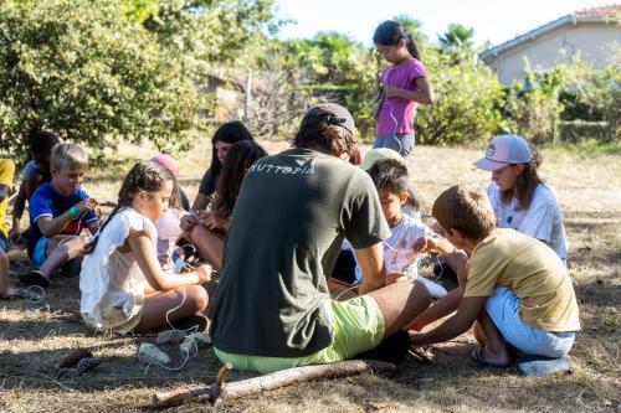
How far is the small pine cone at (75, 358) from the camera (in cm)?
389.5
